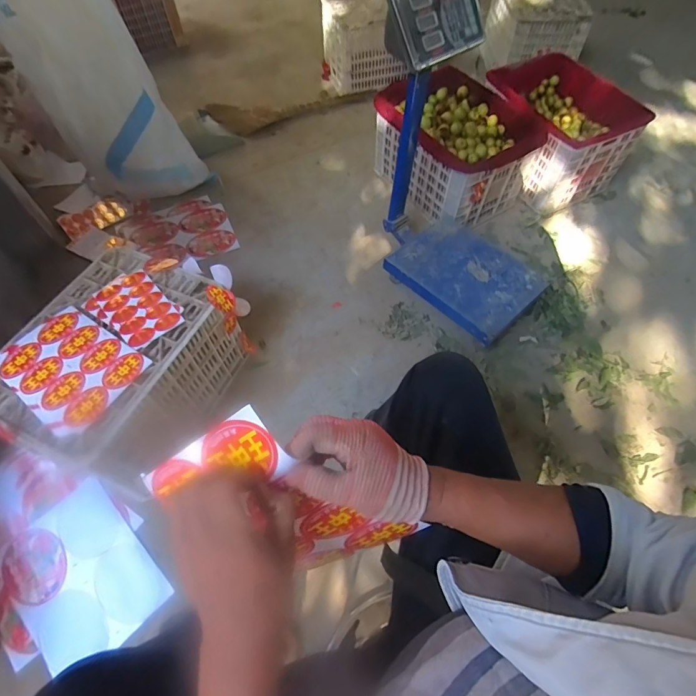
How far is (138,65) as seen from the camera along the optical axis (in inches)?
47.99

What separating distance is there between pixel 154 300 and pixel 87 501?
490mm

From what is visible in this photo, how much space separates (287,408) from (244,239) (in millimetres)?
655

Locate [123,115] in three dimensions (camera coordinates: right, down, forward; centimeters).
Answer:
(-69.3, -71.8, 124.8)

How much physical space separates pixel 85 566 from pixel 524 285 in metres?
1.292

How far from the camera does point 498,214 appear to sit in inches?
57.05

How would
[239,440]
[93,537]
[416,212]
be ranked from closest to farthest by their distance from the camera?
[239,440]
[93,537]
[416,212]

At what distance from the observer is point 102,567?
0.864m

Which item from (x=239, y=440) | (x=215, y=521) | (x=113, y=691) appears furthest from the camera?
(x=113, y=691)

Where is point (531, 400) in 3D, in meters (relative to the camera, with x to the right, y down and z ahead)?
(0.478, 0.137, 1.050)

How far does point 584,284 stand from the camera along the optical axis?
1.308 metres

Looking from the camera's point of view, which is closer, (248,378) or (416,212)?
(248,378)

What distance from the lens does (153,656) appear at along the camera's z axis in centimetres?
44.3

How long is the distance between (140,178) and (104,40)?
37.0 centimetres

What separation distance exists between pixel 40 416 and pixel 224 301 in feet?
1.350

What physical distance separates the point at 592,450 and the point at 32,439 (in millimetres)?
1239

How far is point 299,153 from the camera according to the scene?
1.617m

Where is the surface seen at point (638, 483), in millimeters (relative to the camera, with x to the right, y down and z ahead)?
(702, 327, 974)

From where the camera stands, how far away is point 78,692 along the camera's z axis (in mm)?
396

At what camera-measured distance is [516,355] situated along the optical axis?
1.152 meters

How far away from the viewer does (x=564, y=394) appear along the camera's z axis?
3.601 feet

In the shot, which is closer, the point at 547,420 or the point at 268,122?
the point at 547,420

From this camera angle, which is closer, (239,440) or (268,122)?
(239,440)
